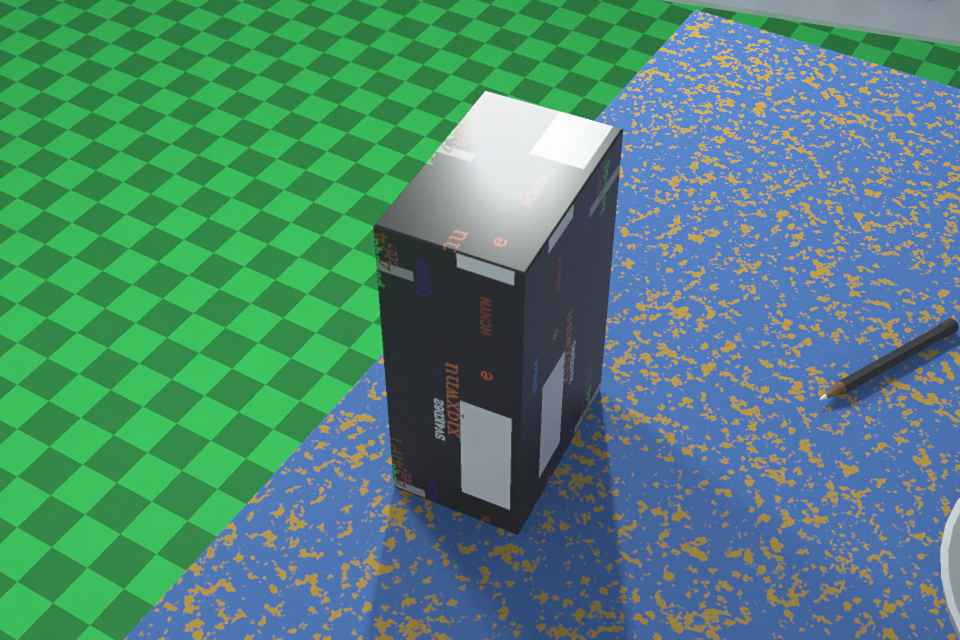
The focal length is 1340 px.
Question: What's the camera's distance to the spot at pixel 143,404 (m)? Format: JSON
Answer: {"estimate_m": 1.477}

Question: Is the spot at pixel 89,324 or the pencil at 893,358 the nearer one? Format: JSON
Answer: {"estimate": "pencil at 893,358"}

Question: Estimate how far from the lens the box at 497,305 is. (in m) Format: JSON
Answer: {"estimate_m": 0.500}

Question: Can you see whether the spot at pixel 894,339 or the spot at pixel 522,161 is farther from the camera? Format: JSON
Answer: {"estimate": "spot at pixel 894,339"}

Question: Any idea how far the pencil at 893,358 is from the spot at pixel 731,62 (m)? Format: JSON
Answer: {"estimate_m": 0.273}

